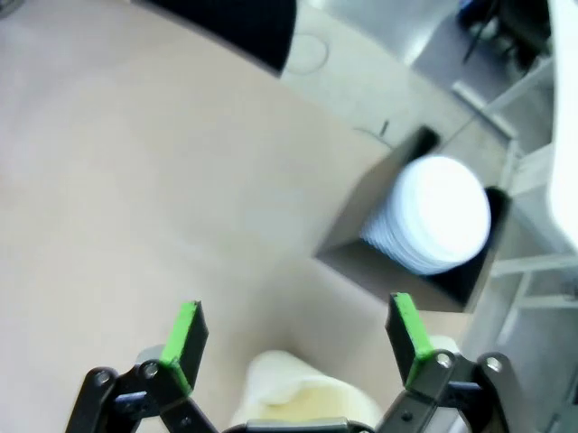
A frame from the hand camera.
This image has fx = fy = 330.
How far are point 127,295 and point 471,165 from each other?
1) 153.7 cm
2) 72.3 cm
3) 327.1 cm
1
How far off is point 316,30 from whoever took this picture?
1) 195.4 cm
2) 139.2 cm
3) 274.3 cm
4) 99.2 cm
2
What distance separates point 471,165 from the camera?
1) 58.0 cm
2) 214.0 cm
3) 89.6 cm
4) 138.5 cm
4
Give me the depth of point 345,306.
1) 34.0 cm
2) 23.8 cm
1
